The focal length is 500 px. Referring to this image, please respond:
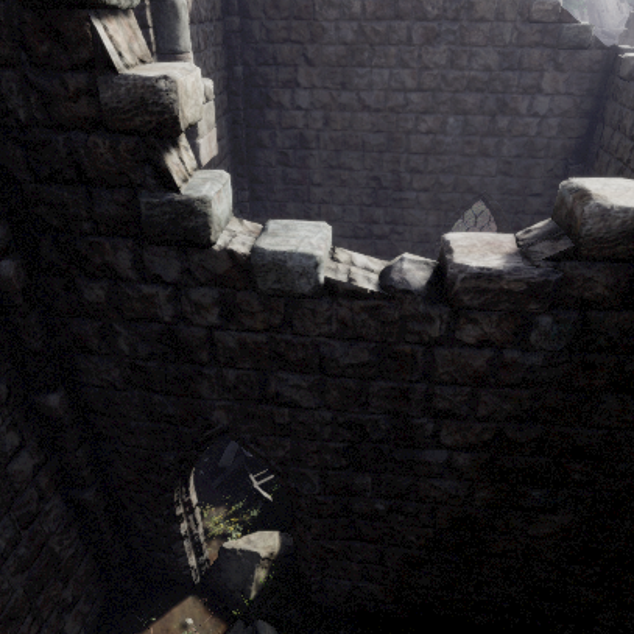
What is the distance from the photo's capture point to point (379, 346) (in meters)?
5.05

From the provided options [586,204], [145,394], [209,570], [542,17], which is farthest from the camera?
[542,17]

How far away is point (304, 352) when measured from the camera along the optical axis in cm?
520

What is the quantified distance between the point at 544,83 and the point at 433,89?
2504mm

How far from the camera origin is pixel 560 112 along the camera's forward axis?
1224 cm

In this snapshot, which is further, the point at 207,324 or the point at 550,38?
the point at 550,38

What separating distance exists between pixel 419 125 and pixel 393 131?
654 mm

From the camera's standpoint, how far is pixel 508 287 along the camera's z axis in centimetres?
454

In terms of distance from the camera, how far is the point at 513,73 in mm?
11930

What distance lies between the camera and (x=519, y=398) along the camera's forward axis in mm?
5195

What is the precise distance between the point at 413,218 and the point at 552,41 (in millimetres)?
4903

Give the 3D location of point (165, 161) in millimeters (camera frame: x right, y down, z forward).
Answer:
(-1328, -1353, 4424)

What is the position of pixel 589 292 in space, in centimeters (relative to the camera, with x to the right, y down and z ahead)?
(244, -21, 454)

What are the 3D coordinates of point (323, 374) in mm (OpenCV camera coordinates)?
(65, 631, 5301)

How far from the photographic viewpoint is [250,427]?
5.81m

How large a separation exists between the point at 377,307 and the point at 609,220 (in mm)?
2051

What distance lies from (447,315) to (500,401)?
1.22 meters

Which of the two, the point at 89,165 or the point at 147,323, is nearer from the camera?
the point at 89,165

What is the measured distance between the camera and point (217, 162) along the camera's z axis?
1191cm

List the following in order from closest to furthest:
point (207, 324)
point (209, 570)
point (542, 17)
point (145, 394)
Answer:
1. point (207, 324)
2. point (145, 394)
3. point (209, 570)
4. point (542, 17)

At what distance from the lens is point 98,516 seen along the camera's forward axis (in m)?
6.78

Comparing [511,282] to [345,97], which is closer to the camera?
[511,282]

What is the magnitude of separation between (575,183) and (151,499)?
637cm
